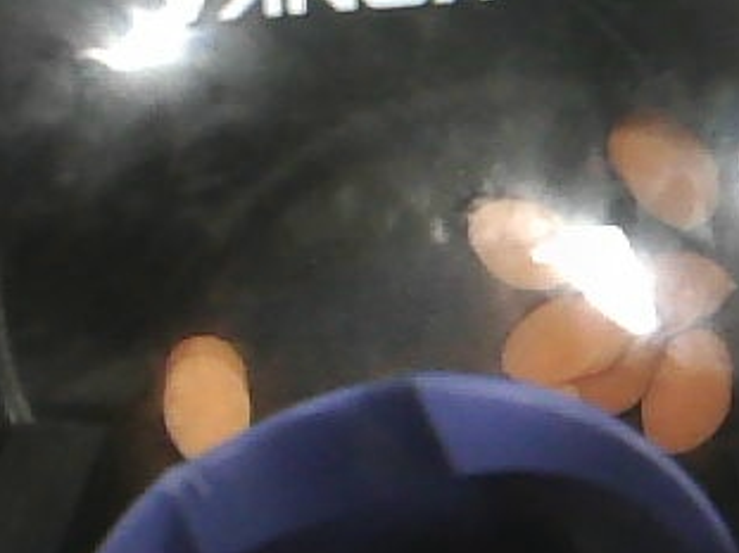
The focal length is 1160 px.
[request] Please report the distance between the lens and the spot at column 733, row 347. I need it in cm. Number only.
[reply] 16.9
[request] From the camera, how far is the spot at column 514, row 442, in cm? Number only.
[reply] 7.5
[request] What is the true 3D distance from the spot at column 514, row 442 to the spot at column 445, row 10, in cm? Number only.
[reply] 9.5
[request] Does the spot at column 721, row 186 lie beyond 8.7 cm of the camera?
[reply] Yes.
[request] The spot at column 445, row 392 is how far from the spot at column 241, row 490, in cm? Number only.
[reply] 1.5
